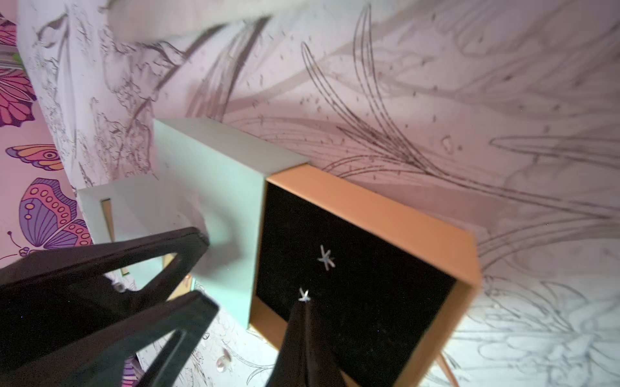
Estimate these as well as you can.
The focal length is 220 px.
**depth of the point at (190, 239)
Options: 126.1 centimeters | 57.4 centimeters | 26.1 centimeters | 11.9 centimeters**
11.9 centimeters

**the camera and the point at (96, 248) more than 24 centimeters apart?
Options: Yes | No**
No

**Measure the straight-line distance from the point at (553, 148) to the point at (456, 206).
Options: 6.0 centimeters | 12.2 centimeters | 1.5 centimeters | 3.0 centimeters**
3.0 centimeters

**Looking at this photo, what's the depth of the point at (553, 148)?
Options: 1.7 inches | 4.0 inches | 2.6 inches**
2.6 inches

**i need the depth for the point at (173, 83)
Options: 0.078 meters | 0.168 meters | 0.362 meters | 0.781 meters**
0.168 meters

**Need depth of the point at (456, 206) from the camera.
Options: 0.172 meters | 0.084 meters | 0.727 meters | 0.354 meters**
0.084 meters

